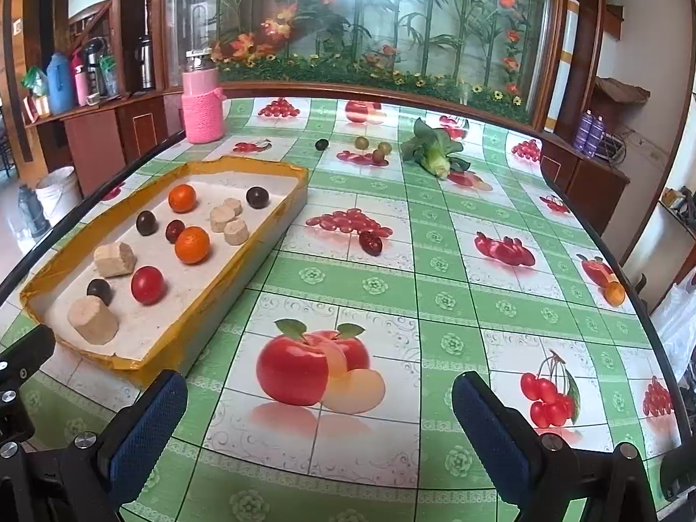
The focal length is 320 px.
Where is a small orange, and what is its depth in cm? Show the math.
Position in the image: (193, 241)
Endpoints: (179, 259), (206, 232)
Size in the image = sqrt((206 - 179)**2 + (259 - 232)**2) = 38 px
True size ~ 3.5 cm
Distance = focal length * true size / size in the image = 320 * 3.5 / 38 = 29.5 cm
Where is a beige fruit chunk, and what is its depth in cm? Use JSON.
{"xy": [236, 234], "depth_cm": 30.4}
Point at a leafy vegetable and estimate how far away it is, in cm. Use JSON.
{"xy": [430, 147], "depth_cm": 47.4}
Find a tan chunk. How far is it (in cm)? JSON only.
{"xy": [89, 316], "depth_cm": 19.8}
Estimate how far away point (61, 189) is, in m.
1.35
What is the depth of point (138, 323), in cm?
23.4
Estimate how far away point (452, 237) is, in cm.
35.2
